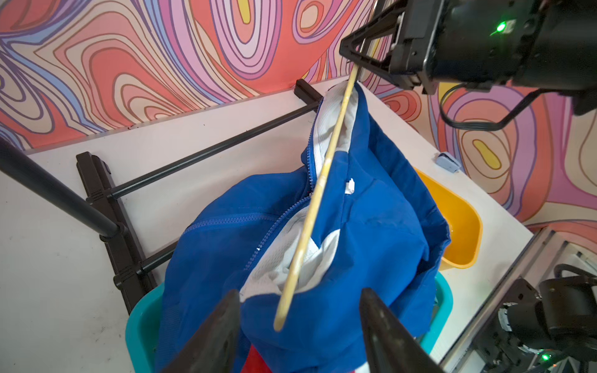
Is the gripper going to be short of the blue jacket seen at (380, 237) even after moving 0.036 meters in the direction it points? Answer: Yes
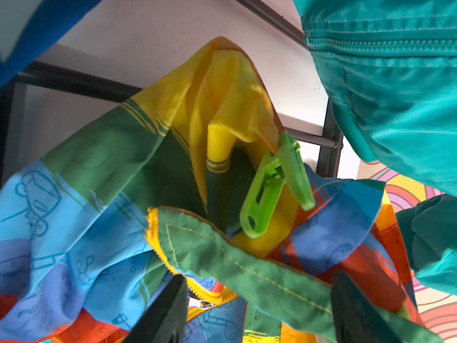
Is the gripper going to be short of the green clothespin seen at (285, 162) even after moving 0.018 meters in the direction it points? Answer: Yes
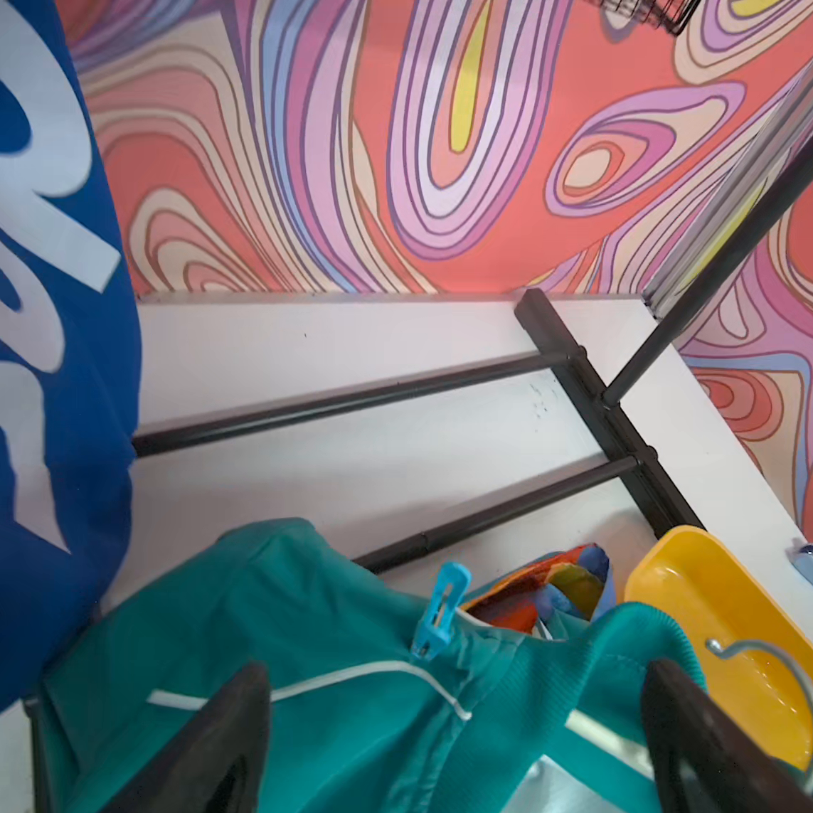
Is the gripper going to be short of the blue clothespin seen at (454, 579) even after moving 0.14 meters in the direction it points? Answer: No
